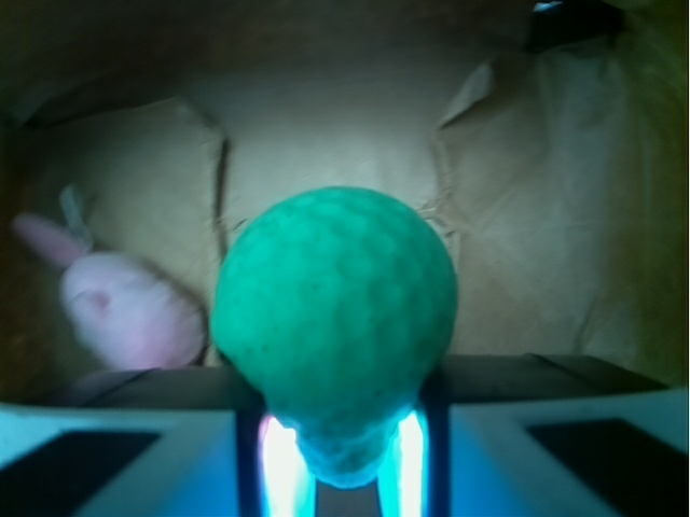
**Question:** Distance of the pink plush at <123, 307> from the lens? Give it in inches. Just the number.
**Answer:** 5.3

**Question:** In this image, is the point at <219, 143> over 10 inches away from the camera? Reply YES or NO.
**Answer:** NO

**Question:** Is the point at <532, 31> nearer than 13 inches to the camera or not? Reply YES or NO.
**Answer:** YES

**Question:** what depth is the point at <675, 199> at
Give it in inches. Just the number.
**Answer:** 4.5

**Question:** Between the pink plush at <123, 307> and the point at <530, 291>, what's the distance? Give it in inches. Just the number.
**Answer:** 6.7

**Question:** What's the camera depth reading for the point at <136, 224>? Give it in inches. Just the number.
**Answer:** 6.6

